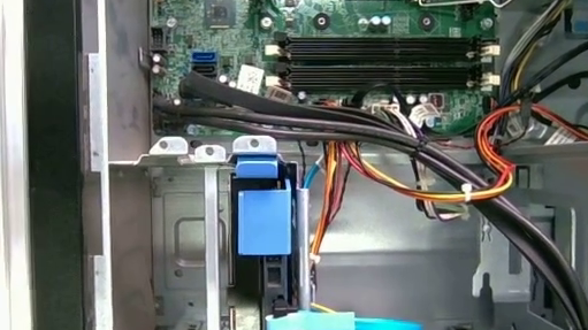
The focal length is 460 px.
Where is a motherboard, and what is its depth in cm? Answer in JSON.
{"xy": [287, 1], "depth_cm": 31.7}
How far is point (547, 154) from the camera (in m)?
0.263
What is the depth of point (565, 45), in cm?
33.2
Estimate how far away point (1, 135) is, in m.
0.335
